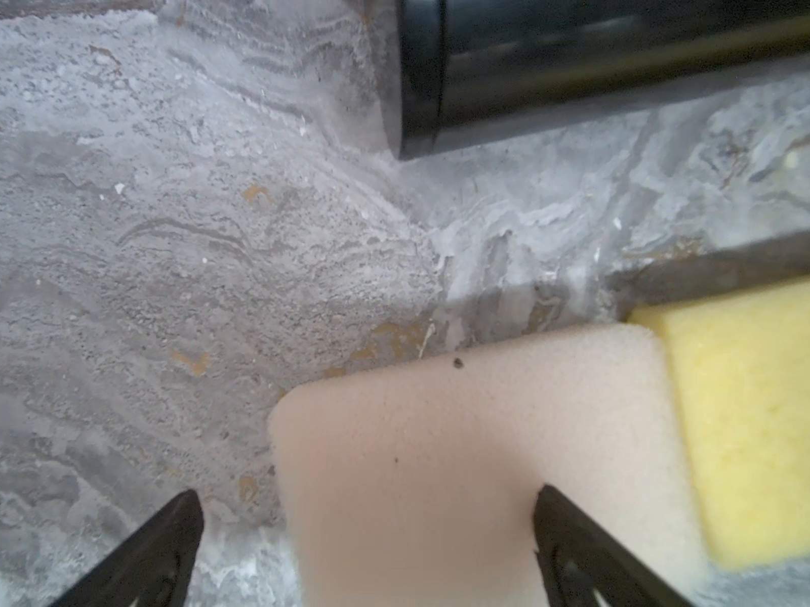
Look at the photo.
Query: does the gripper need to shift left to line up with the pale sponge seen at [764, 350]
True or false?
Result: false
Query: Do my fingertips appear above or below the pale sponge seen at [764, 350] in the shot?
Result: The fingertips appear below the pale sponge seen at [764, 350] in the shot.
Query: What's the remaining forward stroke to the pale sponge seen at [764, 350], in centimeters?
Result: About 1.5 centimeters along the axis.
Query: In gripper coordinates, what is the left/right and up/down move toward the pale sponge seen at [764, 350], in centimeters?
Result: The gripper should go 10.8 centimeters to the right and 3.7 centimeters up.
